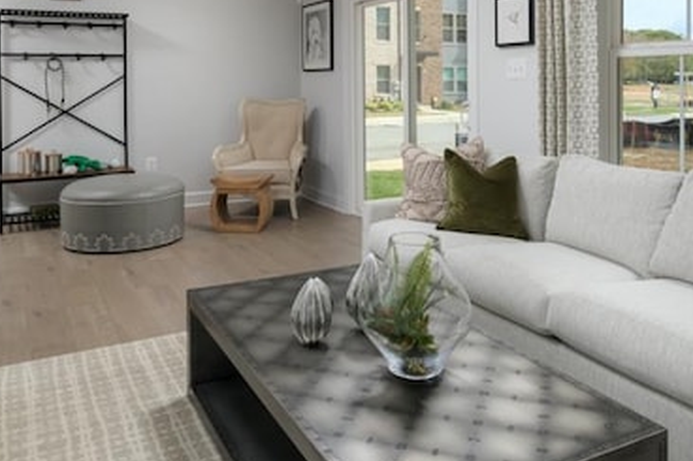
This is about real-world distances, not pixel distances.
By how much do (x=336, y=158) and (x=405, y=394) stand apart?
5271 millimetres

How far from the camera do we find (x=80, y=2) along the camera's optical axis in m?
6.46

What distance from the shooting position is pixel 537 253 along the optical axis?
2970 mm

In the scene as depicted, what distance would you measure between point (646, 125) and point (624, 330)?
2.09 meters

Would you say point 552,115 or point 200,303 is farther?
point 552,115

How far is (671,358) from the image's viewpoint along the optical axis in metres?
1.96

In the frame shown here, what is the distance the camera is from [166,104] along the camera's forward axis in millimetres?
6920

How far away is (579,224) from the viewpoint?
306 cm

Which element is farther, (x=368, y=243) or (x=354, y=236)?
(x=354, y=236)

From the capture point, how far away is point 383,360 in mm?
1920

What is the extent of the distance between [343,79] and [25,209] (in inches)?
119

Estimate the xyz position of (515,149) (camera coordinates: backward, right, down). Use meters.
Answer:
(-4.55, 1.07, -0.51)

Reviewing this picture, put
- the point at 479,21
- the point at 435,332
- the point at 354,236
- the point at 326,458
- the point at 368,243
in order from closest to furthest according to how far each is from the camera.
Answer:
the point at 326,458
the point at 435,332
the point at 368,243
the point at 479,21
the point at 354,236

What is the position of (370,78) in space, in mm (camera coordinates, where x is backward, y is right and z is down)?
(-6370, 210, -1347)

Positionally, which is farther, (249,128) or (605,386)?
(249,128)

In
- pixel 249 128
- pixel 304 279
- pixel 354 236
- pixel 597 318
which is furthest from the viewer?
pixel 249 128

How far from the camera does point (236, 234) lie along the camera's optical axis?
574 centimetres

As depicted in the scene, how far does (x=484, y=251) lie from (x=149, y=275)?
2342 mm

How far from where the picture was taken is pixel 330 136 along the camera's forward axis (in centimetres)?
693

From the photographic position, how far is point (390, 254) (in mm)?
1811

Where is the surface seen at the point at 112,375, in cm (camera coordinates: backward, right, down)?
(-295, -94, 58)

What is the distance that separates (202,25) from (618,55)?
14.1 ft

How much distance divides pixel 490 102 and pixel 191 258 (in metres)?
2.26
